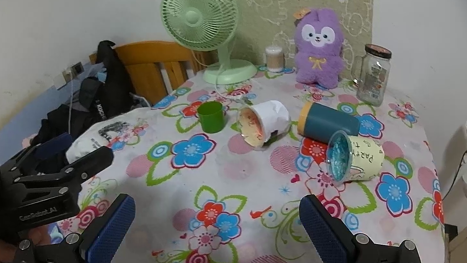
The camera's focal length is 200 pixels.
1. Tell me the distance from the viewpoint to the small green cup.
40.4 centimeters
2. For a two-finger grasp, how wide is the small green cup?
4.9 centimeters
